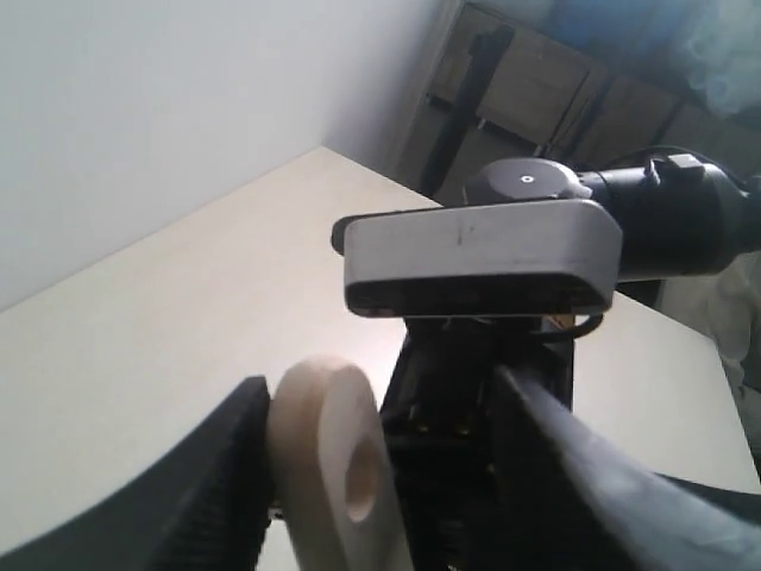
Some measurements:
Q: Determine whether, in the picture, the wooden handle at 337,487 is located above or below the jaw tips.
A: below
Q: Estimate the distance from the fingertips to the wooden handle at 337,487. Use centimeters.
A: 1.9 cm
